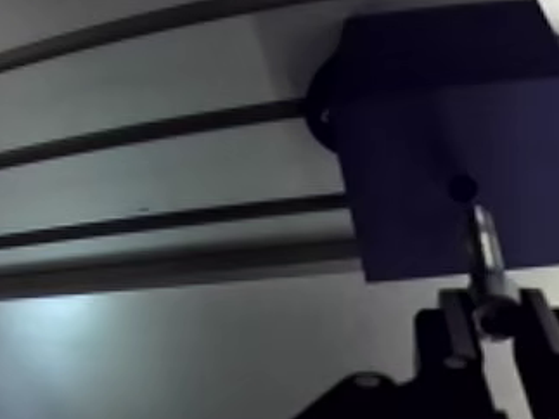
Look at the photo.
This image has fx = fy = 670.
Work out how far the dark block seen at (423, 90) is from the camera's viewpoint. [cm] I'd say 18.9 cm.
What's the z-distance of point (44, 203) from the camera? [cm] Roughly 33.1 cm from the viewpoint.
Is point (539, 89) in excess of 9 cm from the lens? yes
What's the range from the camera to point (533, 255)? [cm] Maybe 21.7 cm.
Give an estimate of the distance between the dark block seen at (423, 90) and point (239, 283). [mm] It's about 168 mm.
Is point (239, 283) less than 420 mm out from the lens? yes
